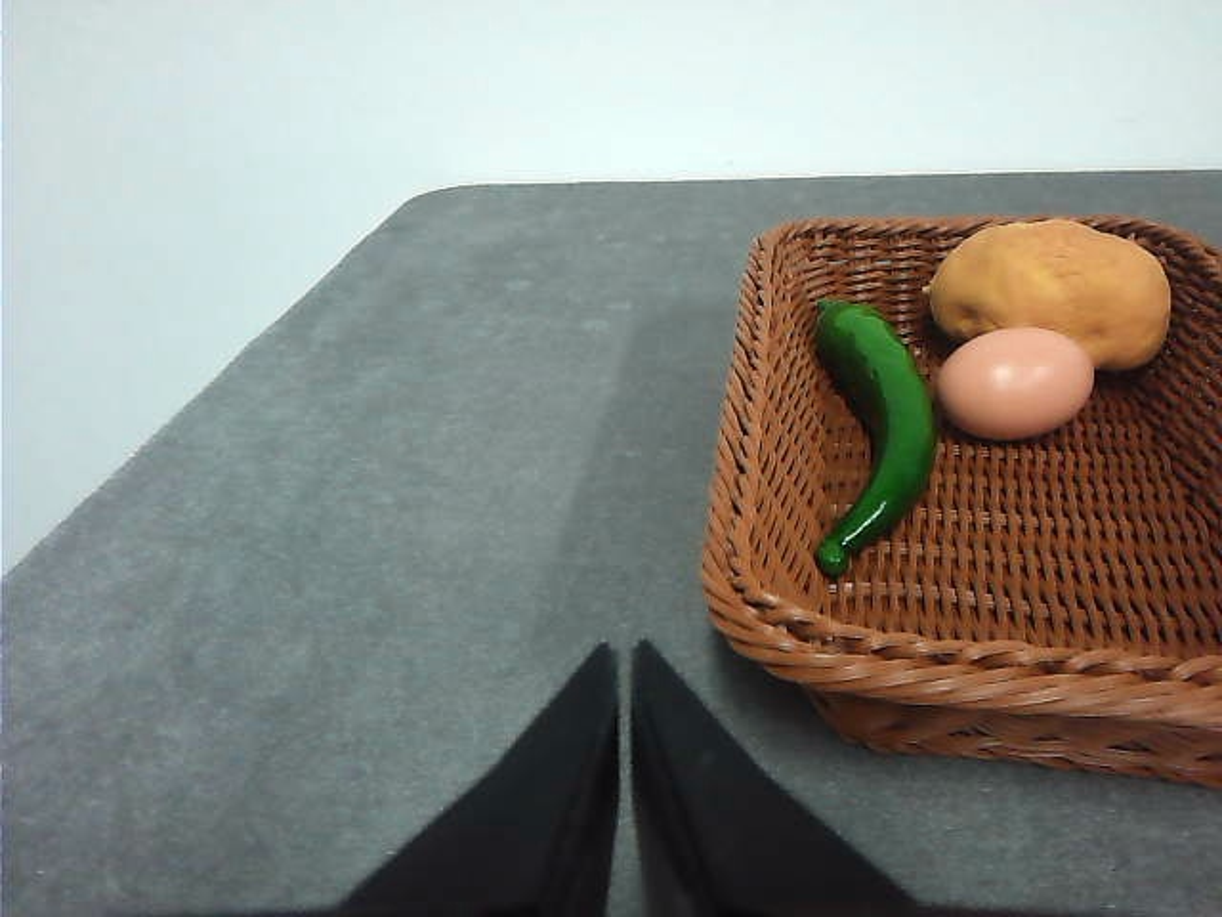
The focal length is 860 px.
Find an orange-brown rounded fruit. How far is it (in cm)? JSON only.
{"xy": [1053, 285], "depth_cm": 35.1}
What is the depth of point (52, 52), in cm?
70.6
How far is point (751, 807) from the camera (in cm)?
8.0
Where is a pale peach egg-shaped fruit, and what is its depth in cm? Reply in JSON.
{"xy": [1012, 379], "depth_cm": 32.7}
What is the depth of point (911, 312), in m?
0.426
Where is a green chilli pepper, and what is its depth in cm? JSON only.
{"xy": [883, 423], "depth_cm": 32.8}
